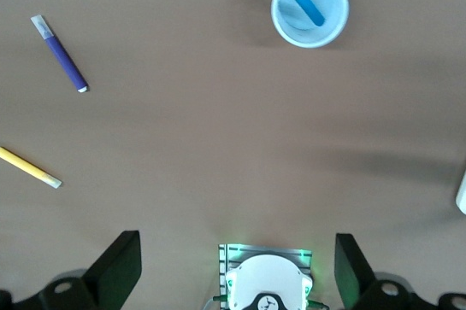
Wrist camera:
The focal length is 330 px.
Query: How should the jaws travel relative to themselves to get to the cup at (x=337, y=12)? Use mm.
Result: 110mm to the right, 169mm up, 283mm forward
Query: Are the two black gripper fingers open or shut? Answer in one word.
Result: Open
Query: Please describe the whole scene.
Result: A plain grey-brown surface is seen from above, with a purple marker and a yellow marker on the left and a pale round cup near the top. Two black gripper fingers reach in from the bottom corners, with a white and green device between them. Part of a white object shows at the right edge.
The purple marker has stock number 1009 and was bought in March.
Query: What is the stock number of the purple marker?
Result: The purple marker's stock number is 1009.
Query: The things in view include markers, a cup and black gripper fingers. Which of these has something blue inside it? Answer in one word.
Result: Cup
